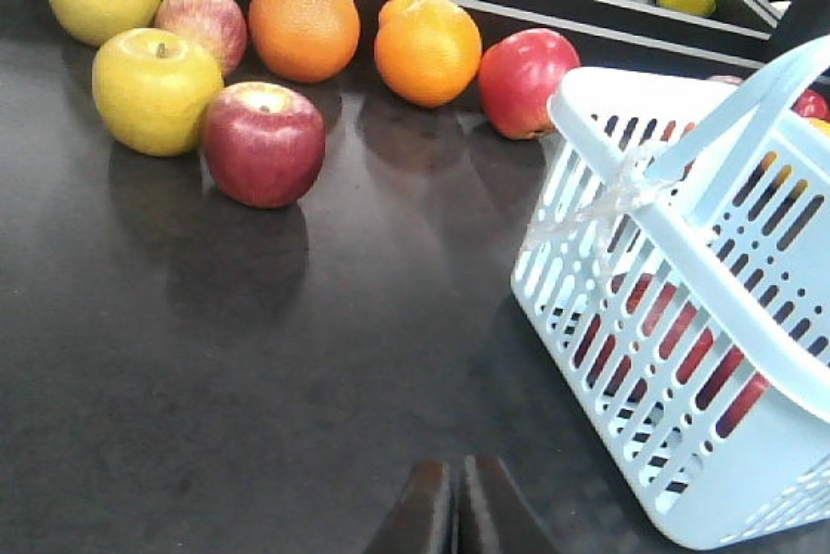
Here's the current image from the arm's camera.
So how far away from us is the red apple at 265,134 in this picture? About 466 millimeters.
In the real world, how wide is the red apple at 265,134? About 77 millimeters.
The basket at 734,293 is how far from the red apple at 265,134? About 304 millimeters.
